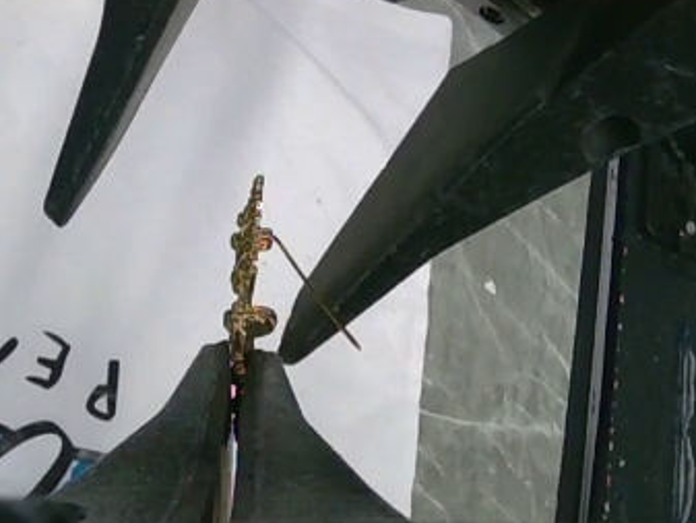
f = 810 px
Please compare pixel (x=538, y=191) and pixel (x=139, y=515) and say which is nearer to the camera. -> pixel (x=139, y=515)
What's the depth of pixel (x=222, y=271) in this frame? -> 16.3 in
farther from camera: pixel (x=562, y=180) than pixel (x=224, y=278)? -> nope
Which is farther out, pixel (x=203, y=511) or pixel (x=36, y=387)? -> pixel (x=36, y=387)
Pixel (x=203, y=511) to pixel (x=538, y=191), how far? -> 3.2 in
